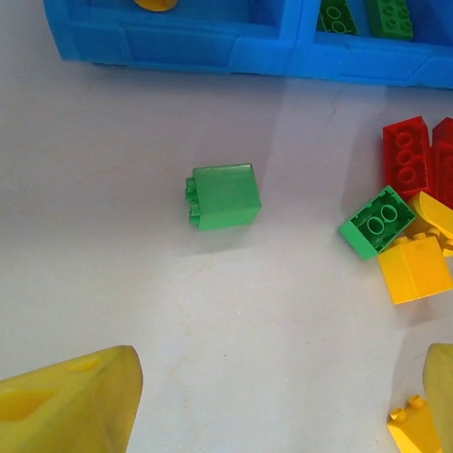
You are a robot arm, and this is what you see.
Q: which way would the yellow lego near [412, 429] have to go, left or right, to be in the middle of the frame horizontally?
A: Left.
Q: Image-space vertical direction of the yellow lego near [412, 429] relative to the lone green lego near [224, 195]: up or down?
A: Down.
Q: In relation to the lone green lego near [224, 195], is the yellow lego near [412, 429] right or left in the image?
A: Right.
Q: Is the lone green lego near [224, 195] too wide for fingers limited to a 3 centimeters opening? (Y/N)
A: Y.
